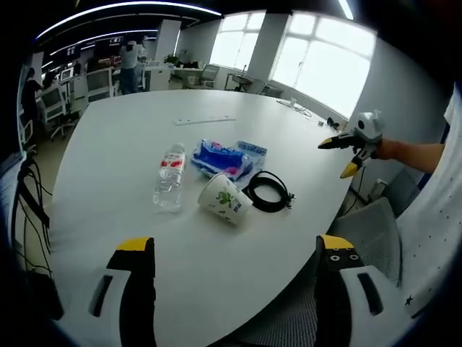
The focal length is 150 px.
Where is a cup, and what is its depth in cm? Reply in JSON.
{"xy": [225, 199], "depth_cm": 24.8}
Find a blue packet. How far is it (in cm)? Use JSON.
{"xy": [229, 159], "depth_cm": 36.5}
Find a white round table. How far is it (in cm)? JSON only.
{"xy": [108, 144], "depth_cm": 34.0}
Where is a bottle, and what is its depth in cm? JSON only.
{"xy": [170, 177], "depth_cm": 25.2}
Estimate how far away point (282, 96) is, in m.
2.495
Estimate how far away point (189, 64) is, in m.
2.853
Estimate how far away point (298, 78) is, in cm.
219.1
